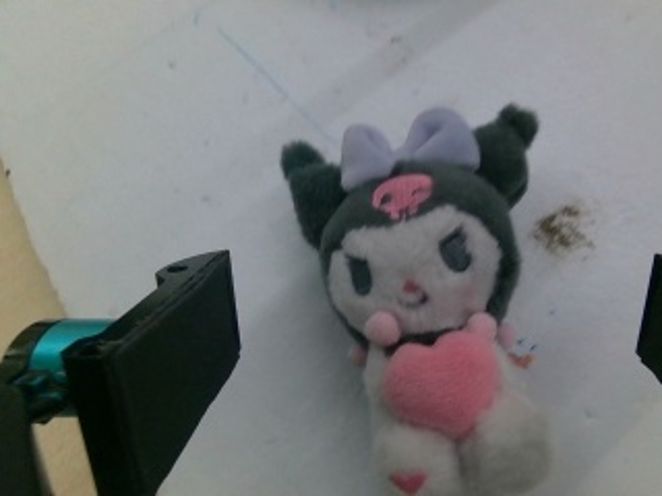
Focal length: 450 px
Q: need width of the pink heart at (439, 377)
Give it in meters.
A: It measures about 0.03 meters.
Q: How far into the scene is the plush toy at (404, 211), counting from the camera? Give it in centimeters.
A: 13 centimeters, roughly.
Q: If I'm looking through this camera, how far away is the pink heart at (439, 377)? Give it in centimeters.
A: I'd estimate 11 centimeters.
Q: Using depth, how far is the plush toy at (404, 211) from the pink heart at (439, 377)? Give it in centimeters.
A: That's roughly 5 centimeters.
